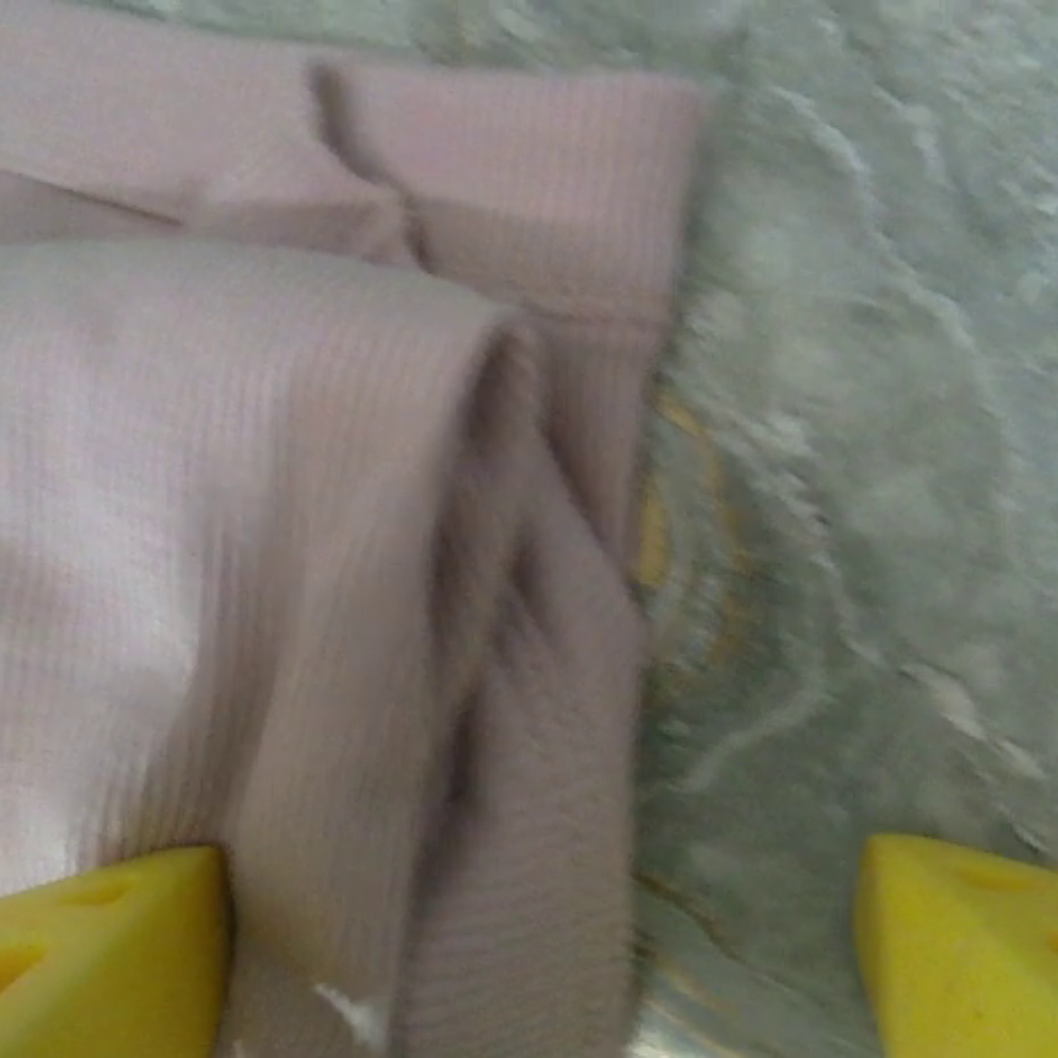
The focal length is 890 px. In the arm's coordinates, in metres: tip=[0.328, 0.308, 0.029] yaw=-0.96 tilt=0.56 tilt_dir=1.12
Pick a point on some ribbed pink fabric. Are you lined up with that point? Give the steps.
Ribbed pink fabric: at (222, 541)
Going straight down, the gripper lands at: (542, 885)
Offset right in the image ≈ -0.026 m
Offset up in the image ≈ 0.036 m
Image right, in the arm's axes = (cos(yaw), sin(yaw)) = (cos(-0.96), sin(-0.96)) = (0.574, -0.819)
Image up, in the arm's axes = (-sin(yaw), cos(yaw)) = (0.819, 0.574)
Move = offset right × image right + offset up × image up = -0.026 × (0.574, -0.819) + 0.036 × (0.819, 0.574) = (0.015, 0.042) m
Goal = tip + move = (0.328, 0.308) + (0.015, 0.042) = (0.343, 0.350) m
Length of the move = √(0.015² + 0.042²) = 0.045 m
Lined up (within 0.02 m)? 0.045 ≥ 0.02, so no
